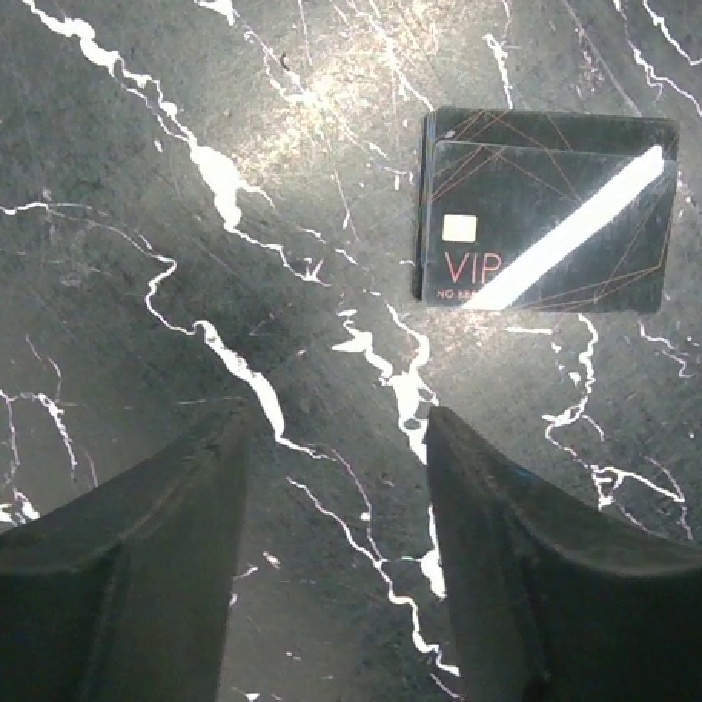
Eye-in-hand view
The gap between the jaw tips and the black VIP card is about 4.6 in.
